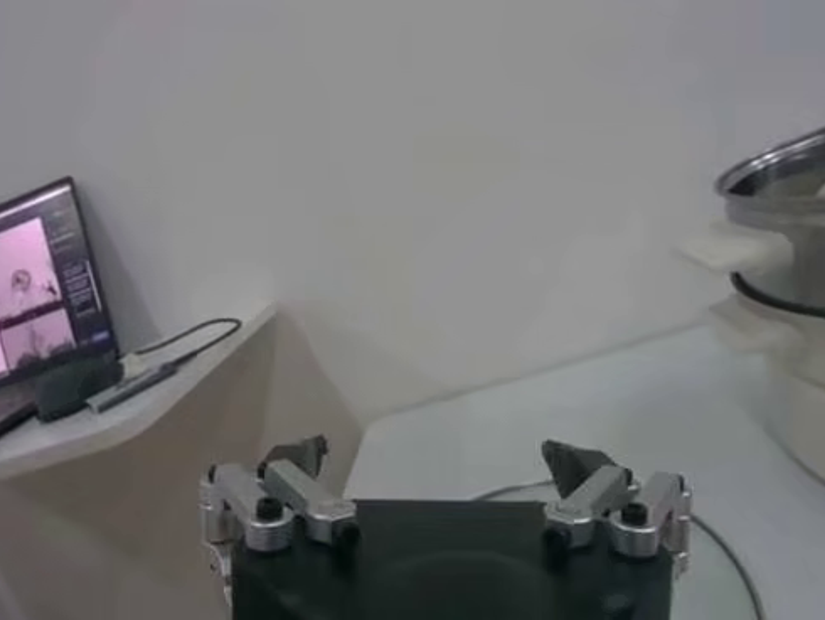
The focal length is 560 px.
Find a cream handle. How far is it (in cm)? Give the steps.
Pixel: (733, 248)
Opposite edges: (679, 246), (792, 246)
Span in the image = 792 - 679 = 113 px
True span ≈ 7.2 cm
Depth = focal length × true span / span in the image = 560 × 7.2 / 113 = 35.7 cm
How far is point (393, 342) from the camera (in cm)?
75.4
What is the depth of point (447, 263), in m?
0.717
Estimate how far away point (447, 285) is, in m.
0.725
